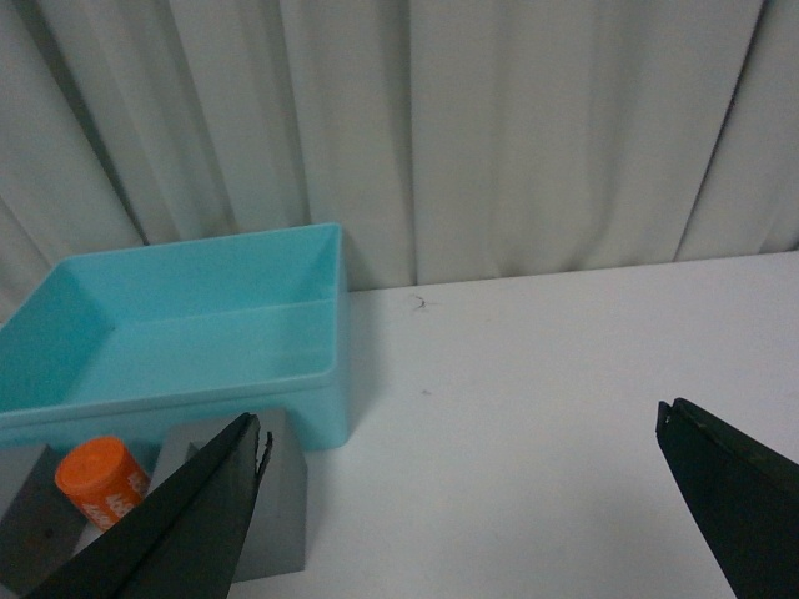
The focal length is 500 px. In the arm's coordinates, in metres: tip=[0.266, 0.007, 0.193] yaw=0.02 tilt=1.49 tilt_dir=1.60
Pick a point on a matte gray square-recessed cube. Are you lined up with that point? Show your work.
Matte gray square-recessed cube: pixel (43, 524)
Spot straight below the gripper: below the image
Error right in the image ≈ -0.291 m
Error up in the image ≈ 0.133 m
Image right, in the arm's axes = (cos(yaw), sin(yaw)) = (cos(0.02), sin(0.02)) = (1.000, 0.020)
Image up, in the arm's axes = (-sin(yaw), cos(yaw)) = (-0.020, 1.000)
Move = error right · image right + error up · image up = -0.291 · (1.000, 0.020) + 0.133 · (-0.020, 1.000) = (-0.294, 0.127) m
Target = tip + move = (0.266, 0.007) + (-0.294, 0.127) = (-0.028, 0.134) m
Distance to move = √((-0.294)² + 0.127²) = 0.320 m
Lined up (within 0.02 m)? 0.320 ≥ 0.02, so no
